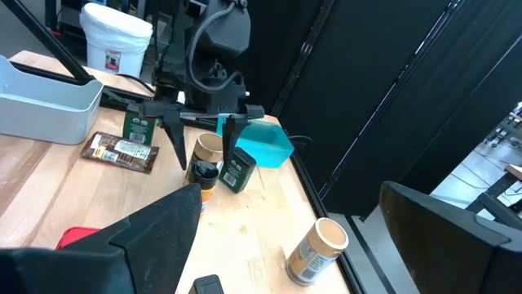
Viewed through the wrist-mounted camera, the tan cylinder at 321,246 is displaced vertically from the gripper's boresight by 218 mm down.
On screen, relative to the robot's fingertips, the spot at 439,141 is higher.
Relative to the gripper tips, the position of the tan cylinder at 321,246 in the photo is lower.
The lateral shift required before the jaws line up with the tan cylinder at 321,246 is 76 mm to the right.
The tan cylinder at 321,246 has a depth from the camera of 391 mm.
